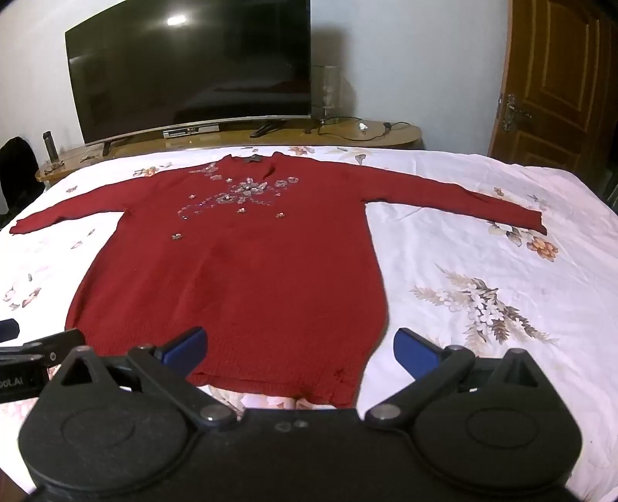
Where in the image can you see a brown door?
(559, 80)

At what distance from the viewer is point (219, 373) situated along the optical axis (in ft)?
0.816

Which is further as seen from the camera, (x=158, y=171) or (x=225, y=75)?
(x=225, y=75)

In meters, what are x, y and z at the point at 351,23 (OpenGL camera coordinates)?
(0.233, 1.079, -0.970)

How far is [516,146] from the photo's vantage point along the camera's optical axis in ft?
3.540

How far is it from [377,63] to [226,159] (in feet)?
3.240

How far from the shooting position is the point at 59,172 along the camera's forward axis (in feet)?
3.641

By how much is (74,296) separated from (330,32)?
1.377m

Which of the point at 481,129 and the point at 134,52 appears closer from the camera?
the point at 134,52

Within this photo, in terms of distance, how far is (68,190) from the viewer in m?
0.593

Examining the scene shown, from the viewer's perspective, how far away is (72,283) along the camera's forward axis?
1.117 ft

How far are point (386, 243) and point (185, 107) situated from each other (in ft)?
3.604

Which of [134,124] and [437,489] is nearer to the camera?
[437,489]

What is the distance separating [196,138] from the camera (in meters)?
1.122

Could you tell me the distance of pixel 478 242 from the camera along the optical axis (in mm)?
414

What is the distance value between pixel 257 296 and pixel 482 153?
5.167 ft

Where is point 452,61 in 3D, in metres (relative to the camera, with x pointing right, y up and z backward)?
(0.742, 0.967, -1.009)

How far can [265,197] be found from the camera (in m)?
0.502
